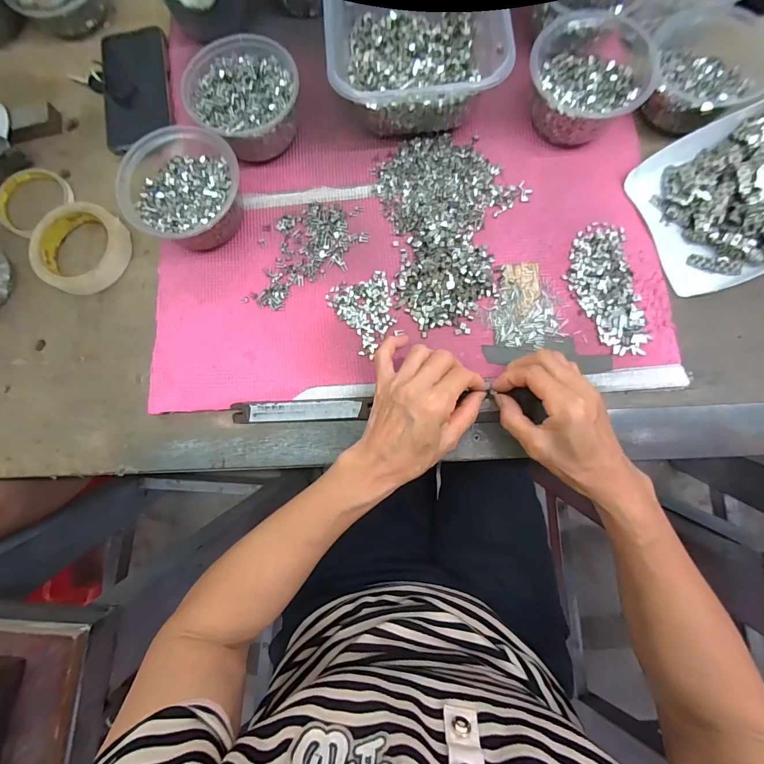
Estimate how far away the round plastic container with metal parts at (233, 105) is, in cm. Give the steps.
Edge pixels: (242, 33), (243, 161)
Real span ≈ 13.7 cm
Span in the image = √((243 - 242)² + (161 - 33)²) = 128 px
Focal length ≈ 370 px
Depth = focal length × real span / span in the image = 370 × 13.7 / 128 = 39.6 cm
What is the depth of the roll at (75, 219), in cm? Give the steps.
Edge pixels: (28, 249), (132, 249)
Real span ≈ 11.5 cm
Span in the image = 132 - 28 = 104 px
Depth = focal length × real span / span in the image = 370 × 11.5 / 104 = 40.9 cm
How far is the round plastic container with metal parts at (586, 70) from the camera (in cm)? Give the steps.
Edge pixels: (583, 10), (583, 145)
Real span ≈ 13.9 cm
Span in the image = 145 - 10 = 135 px
Depth = focal length × real span / span in the image = 370 × 13.9 / 135 = 38.1 cm
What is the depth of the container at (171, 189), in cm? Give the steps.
Edge pixels: (115, 188), (240, 188)
Real span ≈ 12.8 cm
Span in the image = 240 - 115 = 125 px
Depth = focal length × real span / span in the image = 370 × 12.8 / 125 = 37.9 cm
